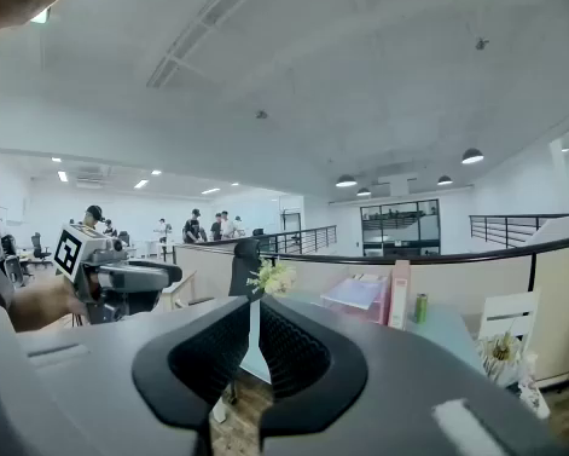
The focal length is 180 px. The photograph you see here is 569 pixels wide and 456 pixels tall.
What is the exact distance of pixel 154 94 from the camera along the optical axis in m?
1.88

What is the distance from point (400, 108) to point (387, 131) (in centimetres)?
90.0

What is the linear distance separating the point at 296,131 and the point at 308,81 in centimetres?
137.6

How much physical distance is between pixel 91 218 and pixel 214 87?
8.560ft

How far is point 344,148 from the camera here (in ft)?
15.78

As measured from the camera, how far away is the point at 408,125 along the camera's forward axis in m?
3.80

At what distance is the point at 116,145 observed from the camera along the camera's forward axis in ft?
5.35

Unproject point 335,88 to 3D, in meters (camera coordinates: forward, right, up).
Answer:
(2.764, 1.009, 2.470)

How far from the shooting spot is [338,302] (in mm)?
660

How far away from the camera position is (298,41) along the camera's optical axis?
1743 mm

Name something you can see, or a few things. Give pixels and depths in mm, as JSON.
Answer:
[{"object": "organizer", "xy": [398, 294], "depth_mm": 628}]

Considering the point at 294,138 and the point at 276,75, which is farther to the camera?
the point at 294,138

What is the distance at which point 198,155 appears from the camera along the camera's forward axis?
268.9 centimetres

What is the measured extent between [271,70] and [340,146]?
305.6cm

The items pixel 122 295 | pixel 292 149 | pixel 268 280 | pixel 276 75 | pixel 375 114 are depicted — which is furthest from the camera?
pixel 292 149

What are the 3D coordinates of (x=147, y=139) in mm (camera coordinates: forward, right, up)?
(1980, -1942, 1256)

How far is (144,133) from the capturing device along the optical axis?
1.92 metres

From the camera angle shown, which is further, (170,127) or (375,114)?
(375,114)
